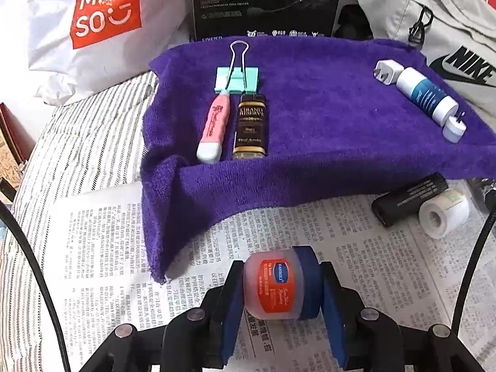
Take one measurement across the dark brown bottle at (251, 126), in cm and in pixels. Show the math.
Actual size ≈ 2.5 cm
Edge pixels: (236, 126), (268, 128)
Apparent size = √((268 − 236)² + (128 − 126)²) = 32 px
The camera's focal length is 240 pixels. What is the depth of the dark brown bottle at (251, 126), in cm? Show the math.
Distance from the camera = focal length × actual size / apparent size = 240 × 2.5 / 32 = 18.8 cm
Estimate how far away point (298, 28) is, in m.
0.30
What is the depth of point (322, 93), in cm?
23.0
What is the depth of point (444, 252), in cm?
15.1
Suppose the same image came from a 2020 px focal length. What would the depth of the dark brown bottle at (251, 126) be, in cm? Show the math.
Distance from the camera = focal length × actual size / apparent size = 2020 × 2.5 / 32 = 157.8 cm
